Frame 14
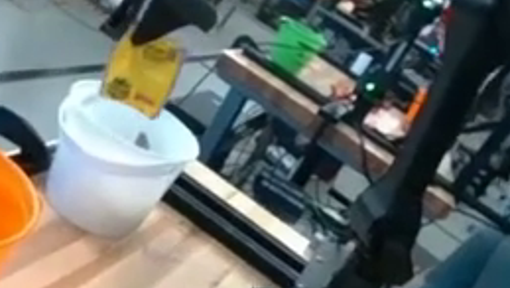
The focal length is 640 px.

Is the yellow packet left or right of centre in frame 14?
left

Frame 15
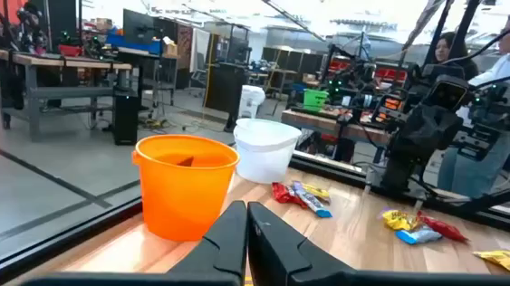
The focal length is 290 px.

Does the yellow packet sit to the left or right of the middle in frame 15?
right

